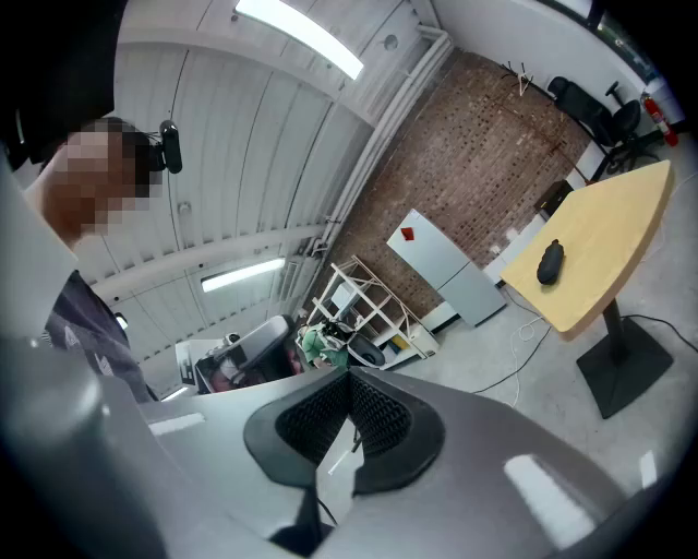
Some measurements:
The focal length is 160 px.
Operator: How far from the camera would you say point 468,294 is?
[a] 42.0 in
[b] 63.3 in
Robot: b
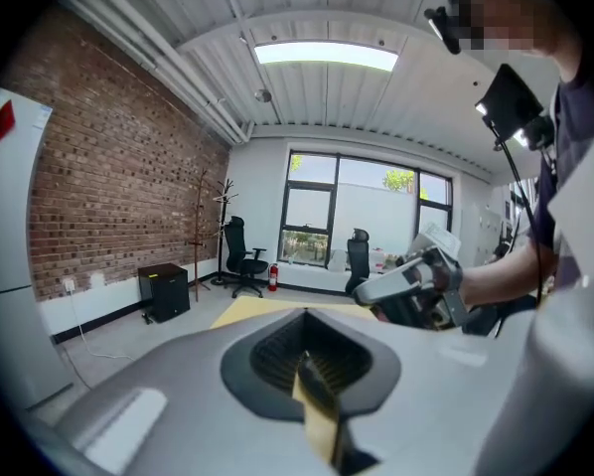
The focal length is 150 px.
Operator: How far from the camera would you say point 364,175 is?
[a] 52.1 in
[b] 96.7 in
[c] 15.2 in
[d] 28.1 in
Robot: b
